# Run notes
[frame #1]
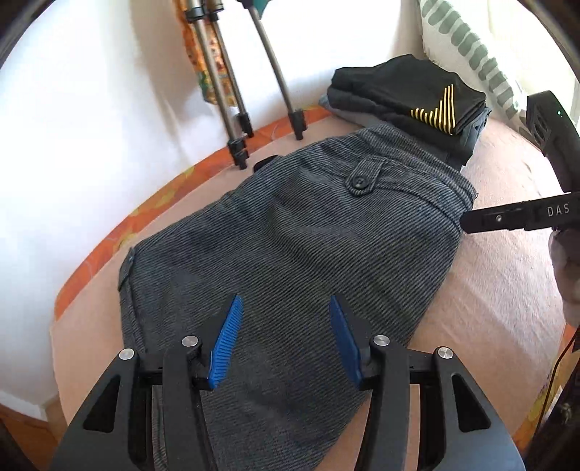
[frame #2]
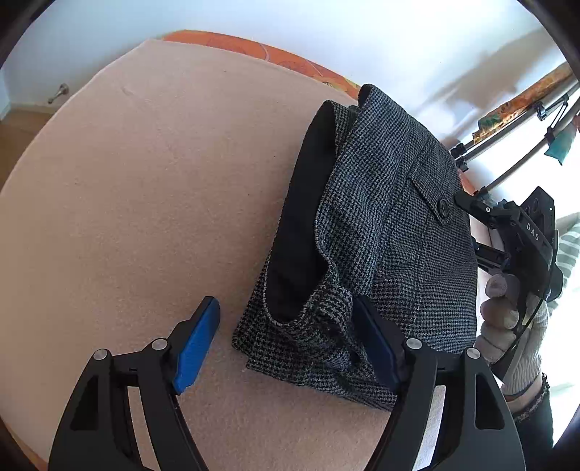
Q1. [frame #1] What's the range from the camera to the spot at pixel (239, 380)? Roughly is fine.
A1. about 5 inches

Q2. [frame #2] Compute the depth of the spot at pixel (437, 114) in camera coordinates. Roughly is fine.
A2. about 13 inches

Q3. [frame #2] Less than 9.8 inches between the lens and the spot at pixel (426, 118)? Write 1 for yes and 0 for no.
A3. 0

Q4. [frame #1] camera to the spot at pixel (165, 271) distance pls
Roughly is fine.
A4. about 8 inches

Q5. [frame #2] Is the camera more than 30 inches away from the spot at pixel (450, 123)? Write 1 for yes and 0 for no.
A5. 0

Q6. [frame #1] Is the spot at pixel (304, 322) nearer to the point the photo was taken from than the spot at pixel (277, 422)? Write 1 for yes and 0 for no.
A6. 0

